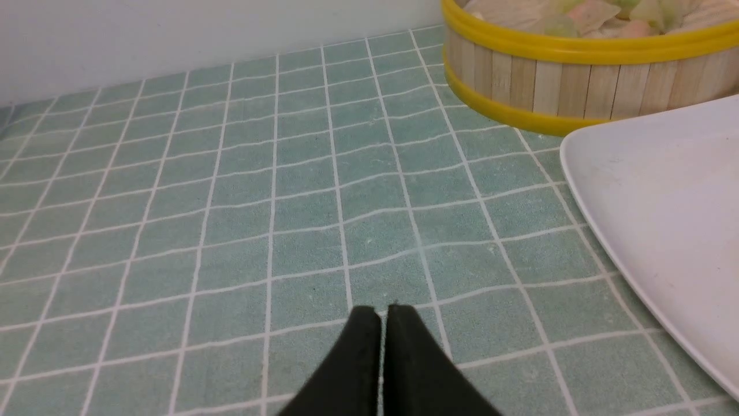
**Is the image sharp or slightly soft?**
Slightly soft

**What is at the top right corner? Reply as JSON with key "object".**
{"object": "round basket with yellow rims"}

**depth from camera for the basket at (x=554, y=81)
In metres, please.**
From where the picture was taken, the basket at (x=554, y=81) is about 0.362m away.

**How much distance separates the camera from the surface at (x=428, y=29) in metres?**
Seen from the camera, the surface at (x=428, y=29) lies at a depth of 0.558m.

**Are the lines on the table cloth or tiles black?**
No, they're whitish.

